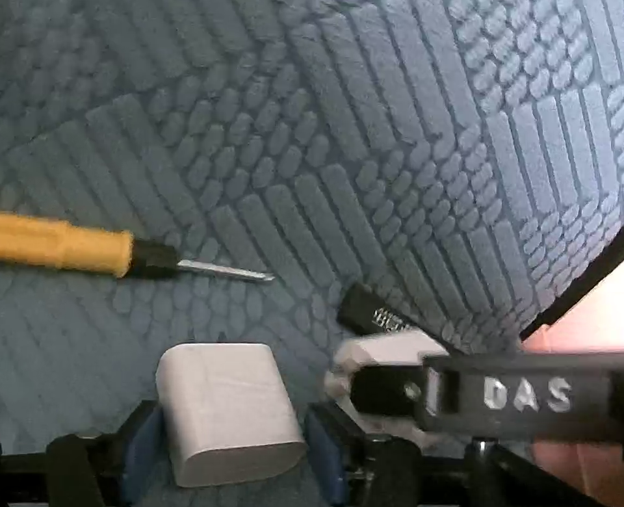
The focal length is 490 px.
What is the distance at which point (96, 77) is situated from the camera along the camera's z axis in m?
0.163

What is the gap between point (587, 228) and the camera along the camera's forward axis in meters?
0.241

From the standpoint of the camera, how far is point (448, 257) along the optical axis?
245 mm

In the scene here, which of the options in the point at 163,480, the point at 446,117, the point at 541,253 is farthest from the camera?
the point at 541,253

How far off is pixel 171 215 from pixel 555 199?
0.186 meters

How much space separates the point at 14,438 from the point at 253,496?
0.275ft

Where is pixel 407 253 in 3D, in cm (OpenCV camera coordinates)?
(4.7, 0.0, 23.9)

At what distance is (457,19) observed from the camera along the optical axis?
174mm

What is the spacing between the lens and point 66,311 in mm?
165

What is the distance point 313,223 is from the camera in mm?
219

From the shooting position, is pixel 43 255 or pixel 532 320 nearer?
pixel 43 255

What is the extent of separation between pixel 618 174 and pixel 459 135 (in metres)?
0.100

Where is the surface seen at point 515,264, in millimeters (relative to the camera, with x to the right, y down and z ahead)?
(111, 4, 252)

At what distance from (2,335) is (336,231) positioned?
0.483ft

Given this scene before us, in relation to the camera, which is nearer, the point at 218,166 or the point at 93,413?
the point at 93,413

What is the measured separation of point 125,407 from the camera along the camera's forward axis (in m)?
0.153

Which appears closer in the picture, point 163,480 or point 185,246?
point 163,480

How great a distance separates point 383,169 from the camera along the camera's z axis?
213 millimetres

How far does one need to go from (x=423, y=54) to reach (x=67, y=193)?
152 mm

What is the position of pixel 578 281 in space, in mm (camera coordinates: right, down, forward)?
(165, 13, 270)

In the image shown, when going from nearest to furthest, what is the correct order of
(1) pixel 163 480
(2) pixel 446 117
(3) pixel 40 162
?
(1) pixel 163 480, (3) pixel 40 162, (2) pixel 446 117

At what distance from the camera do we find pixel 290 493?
0.163m

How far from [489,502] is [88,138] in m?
0.176
